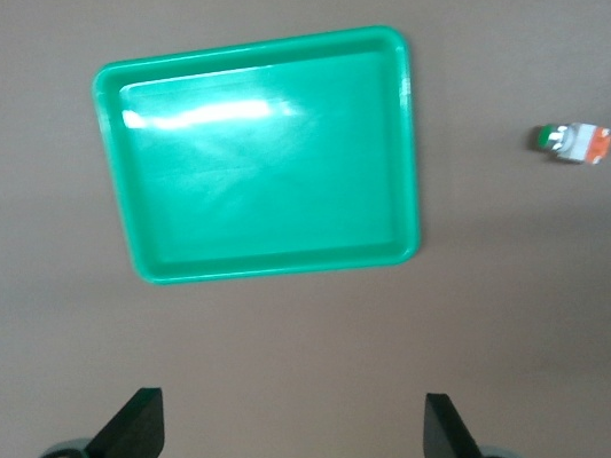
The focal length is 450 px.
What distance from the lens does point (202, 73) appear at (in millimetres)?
498

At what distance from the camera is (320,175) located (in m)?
0.513

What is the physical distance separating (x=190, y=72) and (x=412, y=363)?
0.437 meters

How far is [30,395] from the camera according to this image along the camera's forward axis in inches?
24.54

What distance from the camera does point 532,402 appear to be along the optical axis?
0.558 metres

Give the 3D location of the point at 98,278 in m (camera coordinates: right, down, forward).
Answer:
(-0.263, 0.064, 0.570)

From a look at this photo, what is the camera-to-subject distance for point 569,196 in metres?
0.494

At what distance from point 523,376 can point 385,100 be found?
38.7 centimetres

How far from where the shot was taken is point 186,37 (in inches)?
19.36

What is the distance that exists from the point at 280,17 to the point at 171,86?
141 mm

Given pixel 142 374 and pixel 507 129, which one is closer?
pixel 507 129

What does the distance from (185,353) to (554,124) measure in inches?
20.62

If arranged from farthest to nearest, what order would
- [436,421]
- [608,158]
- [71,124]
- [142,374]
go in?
[142,374]
[71,124]
[608,158]
[436,421]

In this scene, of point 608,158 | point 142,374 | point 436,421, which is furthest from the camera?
point 142,374

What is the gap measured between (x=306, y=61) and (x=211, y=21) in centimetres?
10.9

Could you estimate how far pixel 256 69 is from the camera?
49.2 centimetres

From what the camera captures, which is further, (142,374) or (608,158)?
(142,374)

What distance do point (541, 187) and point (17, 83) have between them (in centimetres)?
60.5

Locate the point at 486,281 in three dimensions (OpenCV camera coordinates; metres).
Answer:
(0.219, 0.063, 0.525)

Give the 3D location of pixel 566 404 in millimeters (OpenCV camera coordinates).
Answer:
(343, 231, 554)

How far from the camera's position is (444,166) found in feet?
1.636

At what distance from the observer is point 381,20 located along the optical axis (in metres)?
0.470

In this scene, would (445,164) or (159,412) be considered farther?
(445,164)
